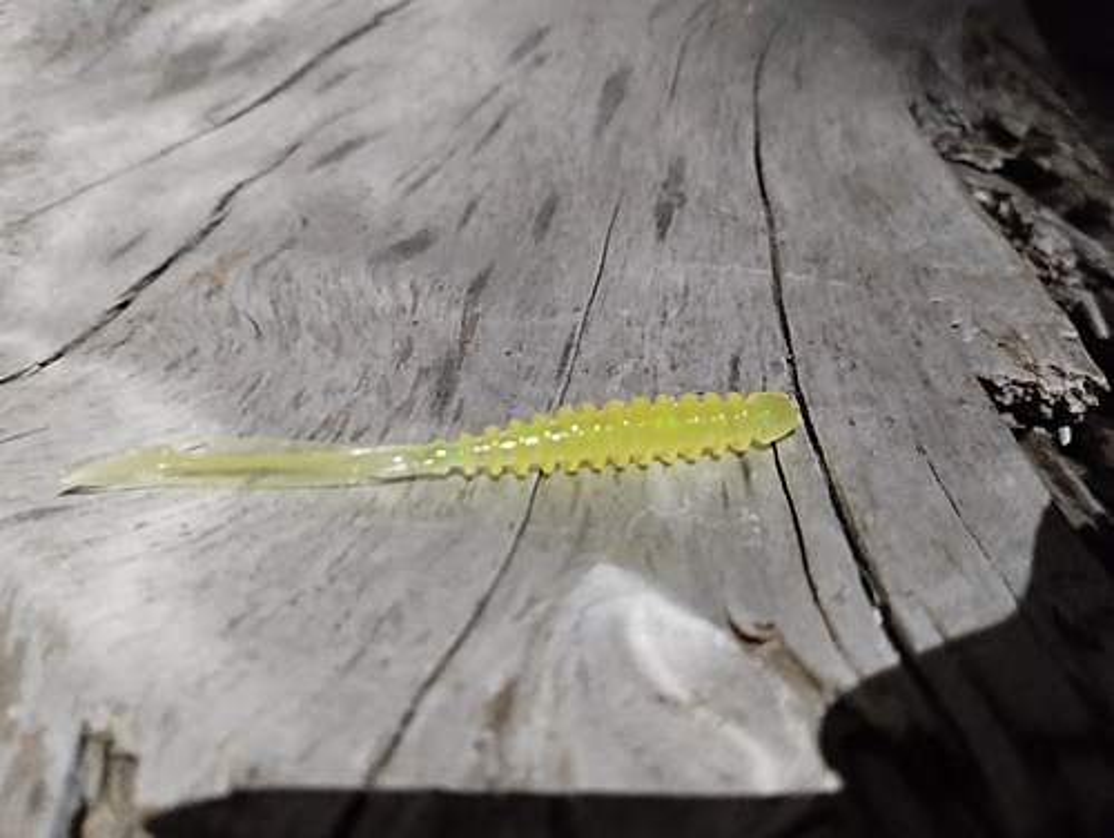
How long does the yellow soft plastic lure @ (471, 453) measure from end to end? Measure in millimeters. Return JSON.
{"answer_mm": 54}
